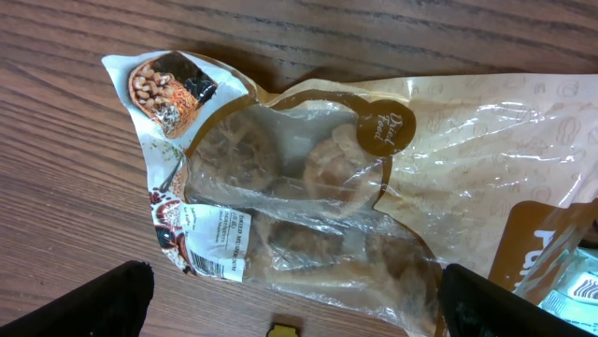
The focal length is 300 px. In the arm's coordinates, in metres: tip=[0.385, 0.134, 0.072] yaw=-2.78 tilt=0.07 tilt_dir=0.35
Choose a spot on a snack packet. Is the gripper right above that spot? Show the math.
Snack packet: at (333, 186)
Going straight down, the gripper lands at: (304, 199)
Gap right in the image ~ 0.013 m
Gap up in the image ~ 0.008 m
Image right, in the arm's axes = (cos(yaw), sin(yaw)) = (cos(-2.78), sin(-2.78)) = (-0.935, -0.354)
Image up, in the arm's axes = (-sin(yaw), cos(yaw)) = (0.354, -0.935)
Move = gap right * image right + gap up * image up = 0.013 * (-0.935, -0.354) + 0.008 * (0.354, -0.935) = (-0.009, -0.012) m
Goal = tip + move = (0.385, 0.134) + (-0.009, -0.012) = (0.376, 0.122) m
Length of the move = sqrt((-0.009)**2 + (-0.012)**2) = 0.015 m
Lined up (within 0.02 m)? 0.015 < 0.02, so yes
